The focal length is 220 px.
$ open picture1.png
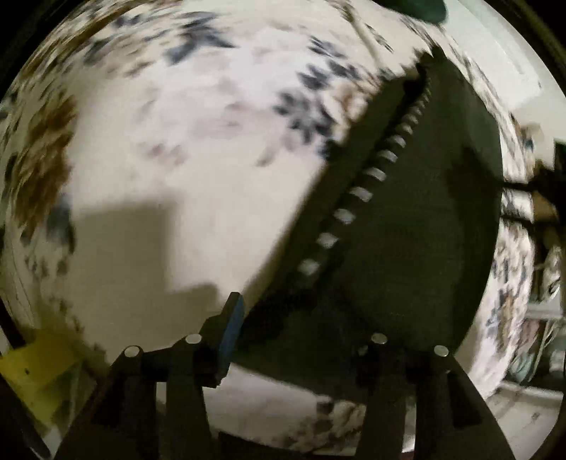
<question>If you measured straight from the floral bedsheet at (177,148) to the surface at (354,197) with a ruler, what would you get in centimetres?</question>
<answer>Roughly 12.1 cm</answer>
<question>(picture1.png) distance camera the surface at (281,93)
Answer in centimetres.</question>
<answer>Roughly 13.6 cm</answer>
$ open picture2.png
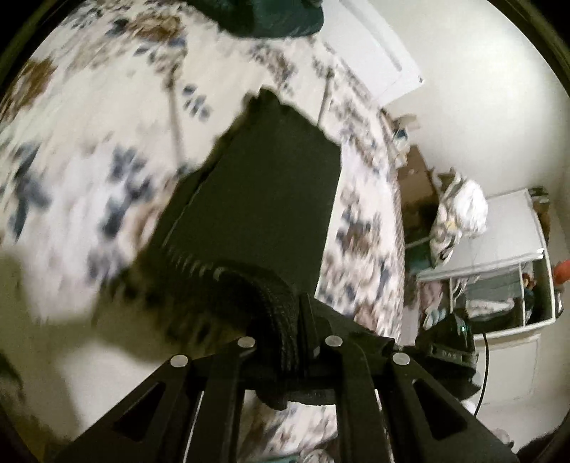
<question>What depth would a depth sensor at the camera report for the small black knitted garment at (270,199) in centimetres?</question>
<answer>Roughly 29.9 cm</answer>
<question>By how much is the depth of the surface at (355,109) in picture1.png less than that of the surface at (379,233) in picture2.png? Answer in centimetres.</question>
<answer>43.7 cm</answer>
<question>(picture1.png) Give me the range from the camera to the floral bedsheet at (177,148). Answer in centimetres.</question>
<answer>Roughly 11.9 cm</answer>
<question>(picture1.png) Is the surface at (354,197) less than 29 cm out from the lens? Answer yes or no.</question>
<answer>Yes</answer>
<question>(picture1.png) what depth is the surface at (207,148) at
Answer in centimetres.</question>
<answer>Roughly 12.4 cm</answer>
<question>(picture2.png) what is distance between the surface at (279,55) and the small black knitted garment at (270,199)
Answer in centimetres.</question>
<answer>Roughly 51.3 cm</answer>
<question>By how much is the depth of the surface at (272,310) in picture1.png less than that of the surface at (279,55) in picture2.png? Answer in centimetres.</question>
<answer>33.1 cm</answer>
